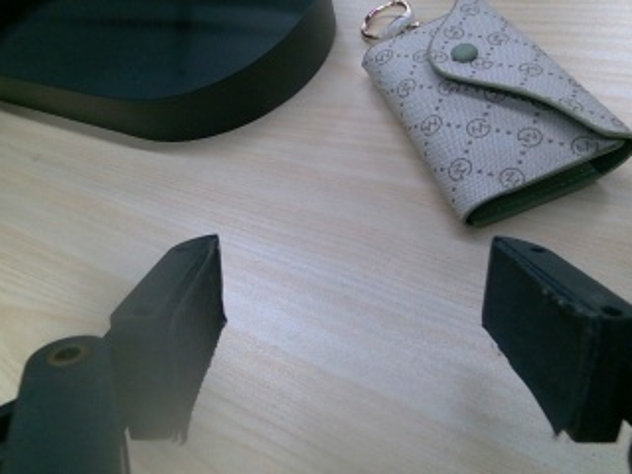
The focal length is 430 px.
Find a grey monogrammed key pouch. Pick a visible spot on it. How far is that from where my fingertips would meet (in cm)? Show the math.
Where the fingertips would meet: at (348, 269), depth ≈ 11.2 cm
Grey monogrammed key pouch: at (518, 139), depth ≈ 15.1 cm
Forward = object depth − fingertip depth = 15.1 − 11.2 = 3.9 cm
Right of the fingertips ≈ 6.3 cm
Down from the fingertips ≈ -4.3 cm
Straight-line distance = √(forward² + right² + down²) = √(3.9² + 6.3² + (-4.3)²) = 8.6 cm
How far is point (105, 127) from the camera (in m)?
0.242
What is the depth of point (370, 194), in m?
0.178
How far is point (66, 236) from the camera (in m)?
0.206
